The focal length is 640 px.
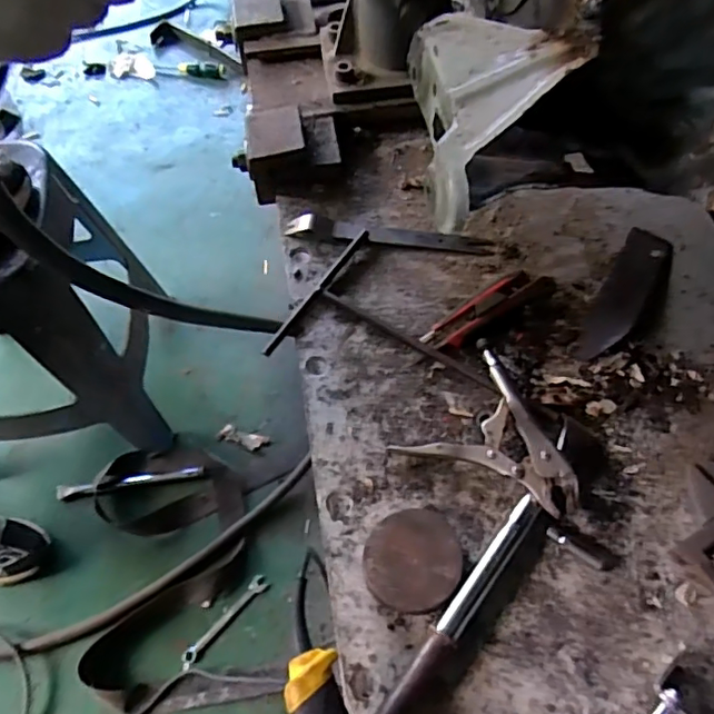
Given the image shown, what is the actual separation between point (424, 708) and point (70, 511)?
0.872m

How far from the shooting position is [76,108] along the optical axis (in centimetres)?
172.2

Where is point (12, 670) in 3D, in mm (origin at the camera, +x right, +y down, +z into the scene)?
(-543, 494, 1004)

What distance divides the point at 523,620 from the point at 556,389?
8.64 inches

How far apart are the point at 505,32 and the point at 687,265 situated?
1.771ft

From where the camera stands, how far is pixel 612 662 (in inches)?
20.08

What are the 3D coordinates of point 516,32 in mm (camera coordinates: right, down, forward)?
(68, -138, 271)

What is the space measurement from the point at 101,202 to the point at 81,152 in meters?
0.176

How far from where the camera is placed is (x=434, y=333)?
66.5cm

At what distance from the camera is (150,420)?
3.785ft

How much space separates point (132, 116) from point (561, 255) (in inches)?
54.56

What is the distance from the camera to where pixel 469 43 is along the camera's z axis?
0.275m

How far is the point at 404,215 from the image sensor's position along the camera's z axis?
766 mm

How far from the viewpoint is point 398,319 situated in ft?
2.251

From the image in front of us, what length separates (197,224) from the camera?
58.12 inches

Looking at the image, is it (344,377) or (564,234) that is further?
(564,234)

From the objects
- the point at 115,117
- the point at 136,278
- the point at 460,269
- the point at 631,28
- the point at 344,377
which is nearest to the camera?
the point at 631,28

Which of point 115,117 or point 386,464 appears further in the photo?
point 115,117

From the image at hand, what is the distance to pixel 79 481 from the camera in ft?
3.911

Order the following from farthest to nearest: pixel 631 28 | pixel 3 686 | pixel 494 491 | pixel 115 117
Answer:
pixel 115 117
pixel 3 686
pixel 494 491
pixel 631 28

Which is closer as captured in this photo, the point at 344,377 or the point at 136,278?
the point at 344,377

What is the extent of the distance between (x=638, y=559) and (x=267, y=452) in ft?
2.425

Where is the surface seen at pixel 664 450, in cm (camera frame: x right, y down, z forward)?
(29.0, 8.9, 59.9)
